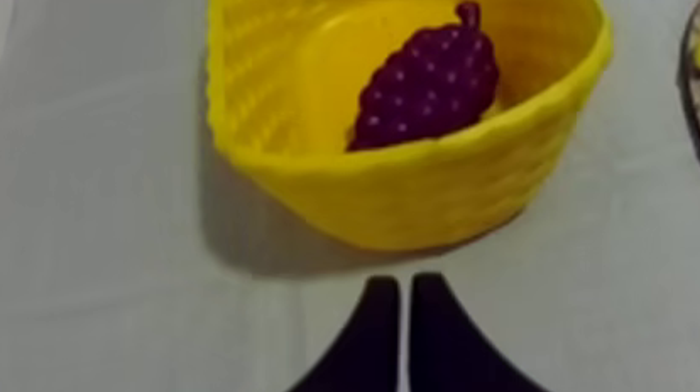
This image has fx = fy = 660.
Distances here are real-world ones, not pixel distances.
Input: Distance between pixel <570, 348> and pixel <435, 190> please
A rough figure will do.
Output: 11 cm.
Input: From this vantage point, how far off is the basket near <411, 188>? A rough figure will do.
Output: 28 cm.
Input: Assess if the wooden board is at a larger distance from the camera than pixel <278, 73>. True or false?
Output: The camera can't see the wooden board from here.
